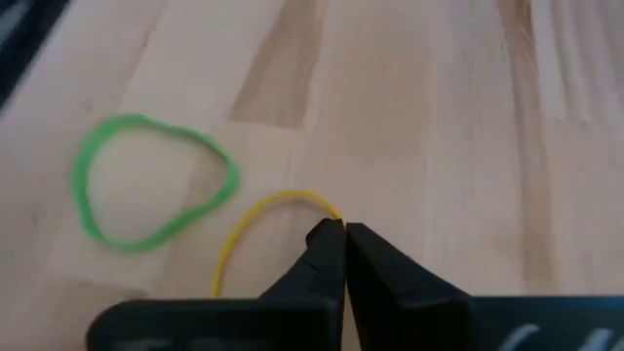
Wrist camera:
Is pixel (297, 278) out past 40 millimetres from the camera? Yes
Is pixel (297, 290) out past 100 millimetres from the camera? No
Is pixel (334, 257) out past 100 millimetres from the camera? No
Is pixel (284, 296) out past 79 millimetres from the camera? No
